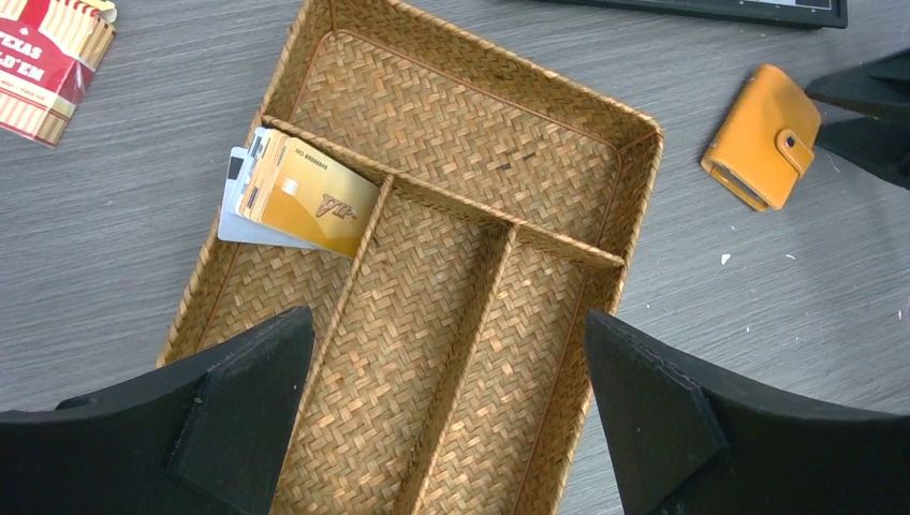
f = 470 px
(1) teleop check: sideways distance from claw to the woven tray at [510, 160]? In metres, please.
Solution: My estimate is 0.047 metres right.
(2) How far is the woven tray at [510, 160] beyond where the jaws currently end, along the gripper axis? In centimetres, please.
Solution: Close to 20.7 centimetres.
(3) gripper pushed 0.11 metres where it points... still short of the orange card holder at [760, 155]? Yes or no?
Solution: yes
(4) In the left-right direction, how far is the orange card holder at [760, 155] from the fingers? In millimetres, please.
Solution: Roughly 255 millimetres right.
